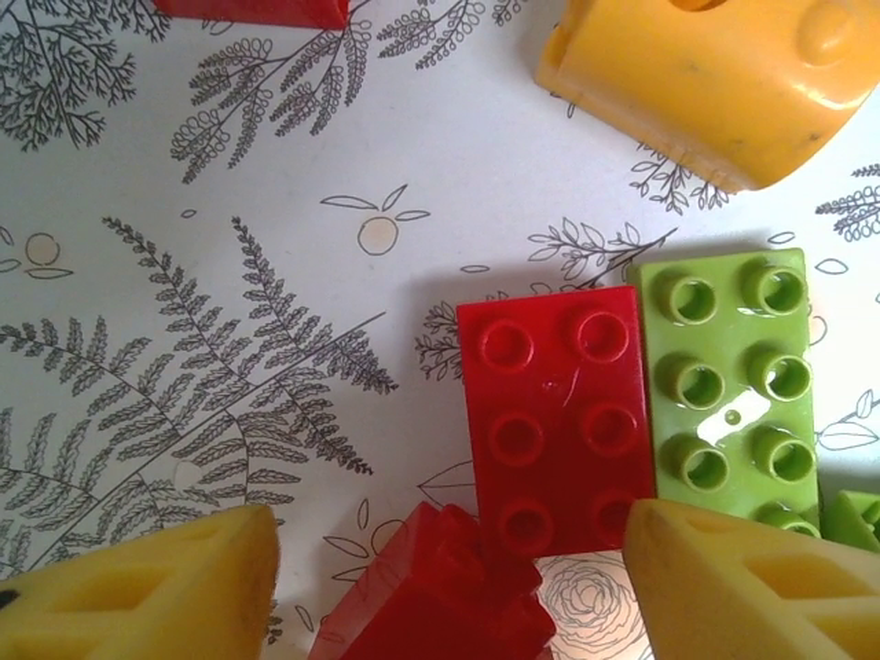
- What vertical correction in the tool frame aligns the tool tip with the flat red brick at [557, 413]?
- up 0.016 metres
- What horizontal-and-vertical displacement aligns the gripper with the lime green brick at [729, 385]?
1. left 0.053 metres, up 0.018 metres
2. right 0.053 metres, up 0.018 metres
- 2. right 0.053 metres, up 0.018 metres
- how much the gripper must go left-right, up-down and front-back for touching the tilted red brick at [433, 591]?
- left 0.004 metres, down 0.003 metres, back 0.010 metres
